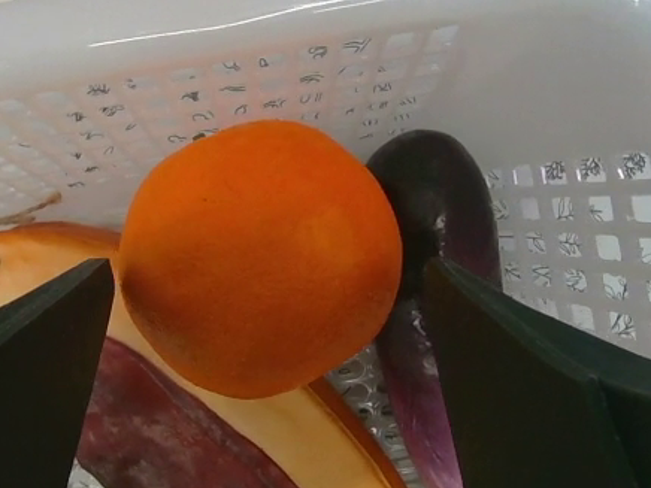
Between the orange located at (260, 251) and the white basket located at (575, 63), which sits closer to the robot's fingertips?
orange
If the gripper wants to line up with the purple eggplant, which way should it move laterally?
right
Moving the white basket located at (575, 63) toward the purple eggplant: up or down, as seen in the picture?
down
